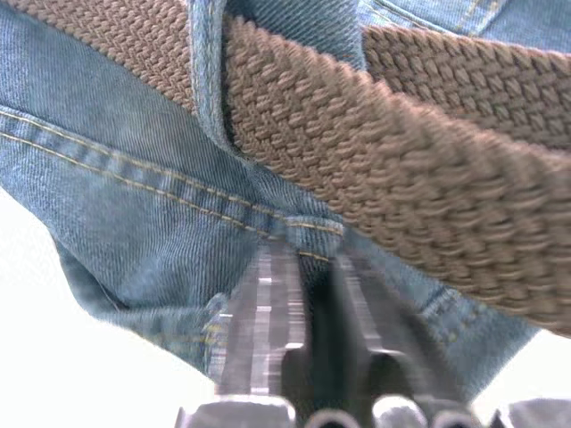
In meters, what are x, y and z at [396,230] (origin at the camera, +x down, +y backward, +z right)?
(0.003, -0.066, 0.021)

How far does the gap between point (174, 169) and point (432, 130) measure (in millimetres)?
76

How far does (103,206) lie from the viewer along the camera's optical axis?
0.112 meters

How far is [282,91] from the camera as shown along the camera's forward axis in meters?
0.069

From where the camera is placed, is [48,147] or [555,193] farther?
[48,147]

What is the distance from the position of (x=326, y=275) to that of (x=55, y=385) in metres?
0.096

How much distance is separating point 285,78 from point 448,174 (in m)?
0.035

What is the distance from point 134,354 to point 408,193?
9.2cm

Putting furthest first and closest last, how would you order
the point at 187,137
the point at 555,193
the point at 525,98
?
the point at 187,137
the point at 525,98
the point at 555,193

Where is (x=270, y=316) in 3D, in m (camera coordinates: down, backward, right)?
(0.018, -0.061, -0.003)

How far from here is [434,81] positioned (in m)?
0.087

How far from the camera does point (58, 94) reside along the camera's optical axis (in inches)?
4.72

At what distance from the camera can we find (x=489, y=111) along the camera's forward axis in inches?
3.32

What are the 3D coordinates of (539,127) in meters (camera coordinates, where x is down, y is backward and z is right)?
(-0.021, -0.082, 0.059)

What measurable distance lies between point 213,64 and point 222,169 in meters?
0.037

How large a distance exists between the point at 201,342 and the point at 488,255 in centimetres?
7.5

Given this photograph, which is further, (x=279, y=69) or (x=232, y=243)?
(x=232, y=243)

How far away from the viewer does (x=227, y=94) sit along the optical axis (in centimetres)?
7.7

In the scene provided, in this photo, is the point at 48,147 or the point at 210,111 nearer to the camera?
the point at 210,111

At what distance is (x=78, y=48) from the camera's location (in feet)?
0.391

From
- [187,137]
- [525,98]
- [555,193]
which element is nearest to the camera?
[555,193]

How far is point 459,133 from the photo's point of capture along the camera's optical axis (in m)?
0.064

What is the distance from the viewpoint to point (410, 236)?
0.066 m
